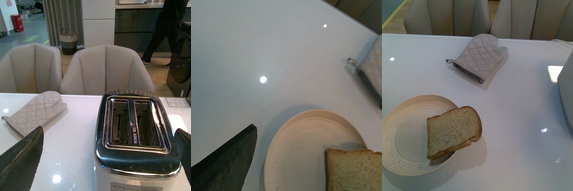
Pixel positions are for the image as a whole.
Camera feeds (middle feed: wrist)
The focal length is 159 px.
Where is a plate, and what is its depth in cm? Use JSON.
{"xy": [299, 143], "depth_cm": 30.2}
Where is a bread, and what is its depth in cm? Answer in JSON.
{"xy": [361, 171], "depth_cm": 28.4}
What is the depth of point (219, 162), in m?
0.07
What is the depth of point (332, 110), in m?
0.37
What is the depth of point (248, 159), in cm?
9.0
